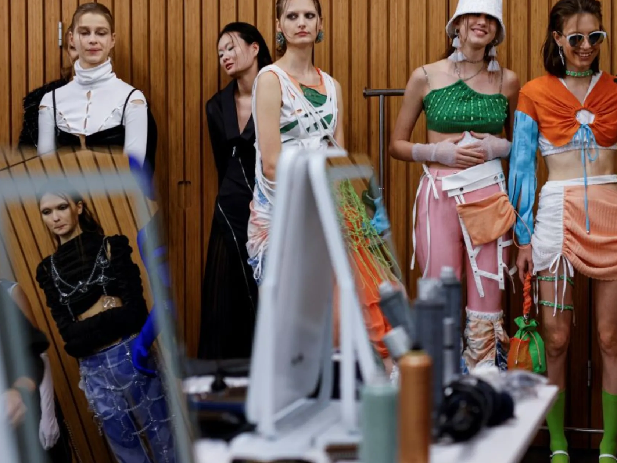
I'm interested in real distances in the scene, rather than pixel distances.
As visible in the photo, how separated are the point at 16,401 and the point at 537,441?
3.83m

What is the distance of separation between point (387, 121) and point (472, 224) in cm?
108

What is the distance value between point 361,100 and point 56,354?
371 cm

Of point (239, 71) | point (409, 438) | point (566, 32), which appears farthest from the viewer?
point (239, 71)

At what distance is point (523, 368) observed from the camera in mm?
3763

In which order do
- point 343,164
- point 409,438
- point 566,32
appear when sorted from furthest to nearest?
point 566,32 > point 343,164 > point 409,438

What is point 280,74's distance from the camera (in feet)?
11.6

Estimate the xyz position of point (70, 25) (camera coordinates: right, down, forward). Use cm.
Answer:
(-120, -104, 512)

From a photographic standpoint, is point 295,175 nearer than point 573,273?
Yes

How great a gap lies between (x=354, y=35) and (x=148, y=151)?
3.70 ft

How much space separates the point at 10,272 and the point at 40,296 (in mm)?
62

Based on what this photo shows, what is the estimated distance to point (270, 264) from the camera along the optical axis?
1739mm

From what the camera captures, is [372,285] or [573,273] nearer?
[372,285]

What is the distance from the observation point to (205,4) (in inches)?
198

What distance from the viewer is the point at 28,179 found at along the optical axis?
1.29 m

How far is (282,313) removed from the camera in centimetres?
177

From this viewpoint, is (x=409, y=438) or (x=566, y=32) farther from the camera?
(x=566, y=32)

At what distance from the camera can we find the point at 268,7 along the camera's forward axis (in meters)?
4.94

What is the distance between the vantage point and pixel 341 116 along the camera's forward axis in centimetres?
388

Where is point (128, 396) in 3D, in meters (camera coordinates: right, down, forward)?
(-0.25, 0.23, 1.40)

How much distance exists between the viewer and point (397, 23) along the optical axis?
15.8 ft

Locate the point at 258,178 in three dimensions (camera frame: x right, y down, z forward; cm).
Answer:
(-17, -19, 353)

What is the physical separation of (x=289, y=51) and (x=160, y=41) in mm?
1551
